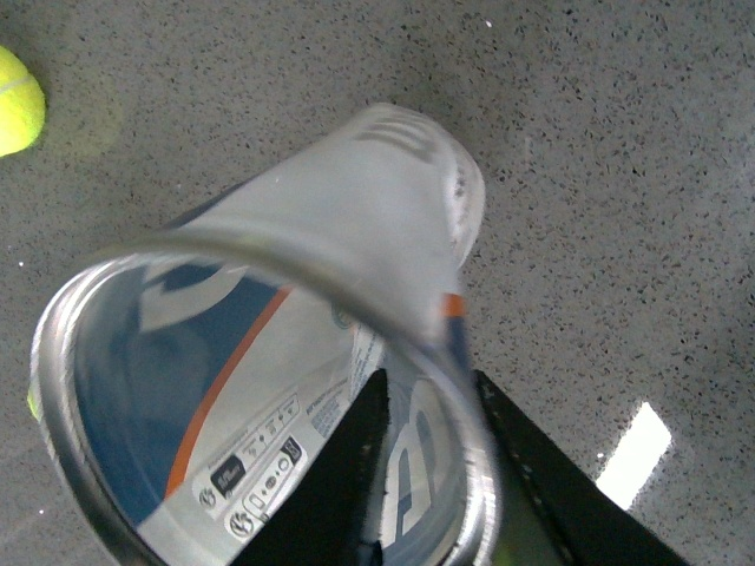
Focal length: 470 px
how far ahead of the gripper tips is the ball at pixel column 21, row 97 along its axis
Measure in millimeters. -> 216
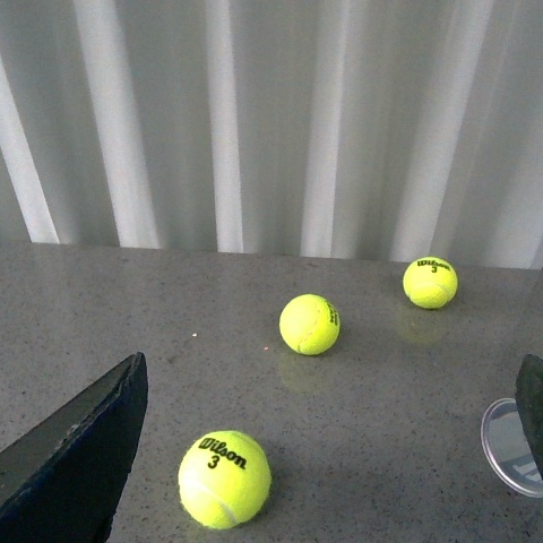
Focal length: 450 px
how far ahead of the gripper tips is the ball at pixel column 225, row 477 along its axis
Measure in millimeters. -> 121
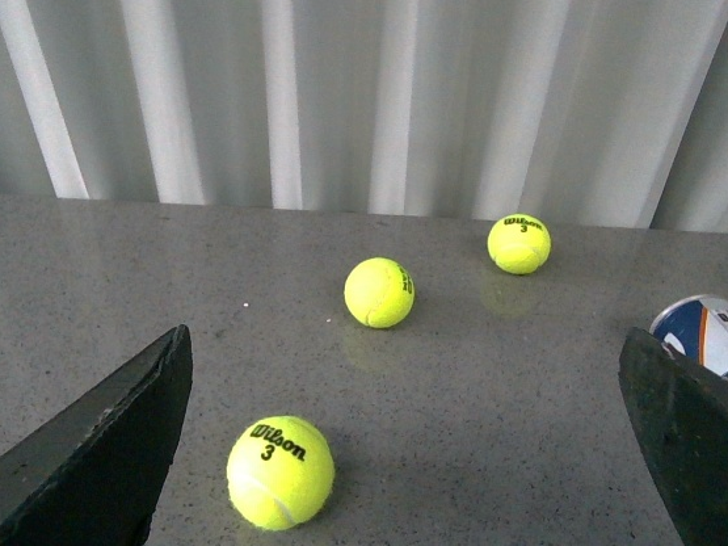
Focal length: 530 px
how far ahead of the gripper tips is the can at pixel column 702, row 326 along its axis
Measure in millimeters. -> 192
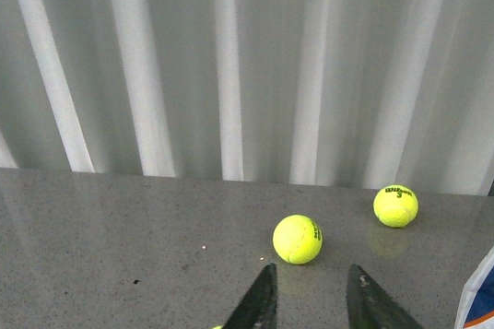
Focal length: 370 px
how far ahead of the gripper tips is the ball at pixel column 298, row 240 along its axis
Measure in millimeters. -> 310
